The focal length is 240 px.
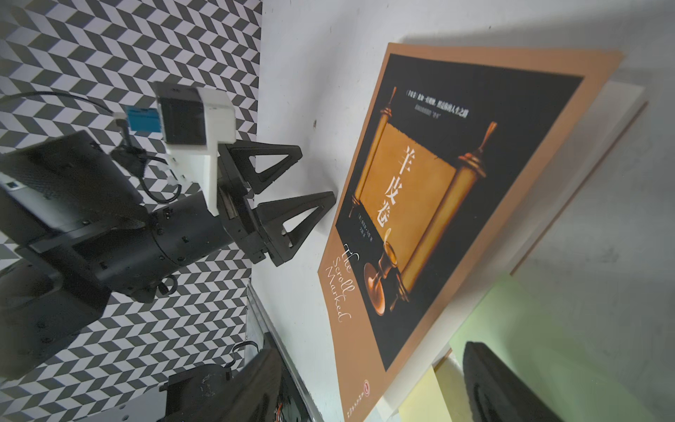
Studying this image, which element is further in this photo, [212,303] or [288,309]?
[212,303]

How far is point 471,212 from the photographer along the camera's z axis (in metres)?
0.09

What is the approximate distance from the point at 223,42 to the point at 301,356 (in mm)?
588

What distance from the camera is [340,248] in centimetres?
20.3

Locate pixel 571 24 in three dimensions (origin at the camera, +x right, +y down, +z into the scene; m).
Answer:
(0.090, -0.072, 0.094)

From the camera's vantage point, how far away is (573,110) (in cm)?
6.6

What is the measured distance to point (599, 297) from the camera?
0.289 ft

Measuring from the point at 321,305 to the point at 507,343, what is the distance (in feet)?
0.62

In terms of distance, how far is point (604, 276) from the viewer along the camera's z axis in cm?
8.7

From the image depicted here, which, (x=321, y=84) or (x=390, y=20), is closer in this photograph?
(x=390, y=20)

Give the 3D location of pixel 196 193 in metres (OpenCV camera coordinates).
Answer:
(-0.141, -0.020, 0.222)

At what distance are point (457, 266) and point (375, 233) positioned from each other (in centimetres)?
6.6

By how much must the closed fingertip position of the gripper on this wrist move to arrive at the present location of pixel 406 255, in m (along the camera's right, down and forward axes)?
(0.032, -0.031, 0.030)

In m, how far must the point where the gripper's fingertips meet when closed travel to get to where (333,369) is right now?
0.18

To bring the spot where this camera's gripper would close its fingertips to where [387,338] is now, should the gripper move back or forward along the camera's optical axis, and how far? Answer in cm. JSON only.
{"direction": "forward", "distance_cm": 4.0}

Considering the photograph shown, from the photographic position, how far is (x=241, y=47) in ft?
1.71

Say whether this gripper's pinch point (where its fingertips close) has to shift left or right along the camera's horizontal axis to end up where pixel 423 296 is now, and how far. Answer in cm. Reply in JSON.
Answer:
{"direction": "right", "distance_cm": 3.7}

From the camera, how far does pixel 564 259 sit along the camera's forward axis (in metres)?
0.10

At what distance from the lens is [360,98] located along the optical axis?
208 mm

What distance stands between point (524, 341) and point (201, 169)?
0.756 ft

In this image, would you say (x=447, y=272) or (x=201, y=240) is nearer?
(x=447, y=272)

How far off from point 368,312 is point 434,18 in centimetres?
18.0

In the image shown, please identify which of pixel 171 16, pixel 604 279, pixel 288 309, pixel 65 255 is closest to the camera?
pixel 604 279

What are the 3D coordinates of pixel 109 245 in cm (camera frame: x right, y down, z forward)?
(-19.2, 2.2, 19.1)

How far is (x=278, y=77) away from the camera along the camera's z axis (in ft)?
1.32

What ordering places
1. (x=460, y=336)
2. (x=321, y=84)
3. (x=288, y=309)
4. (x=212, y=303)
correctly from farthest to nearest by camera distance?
(x=212, y=303), (x=288, y=309), (x=321, y=84), (x=460, y=336)

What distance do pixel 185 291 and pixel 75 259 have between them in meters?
0.43
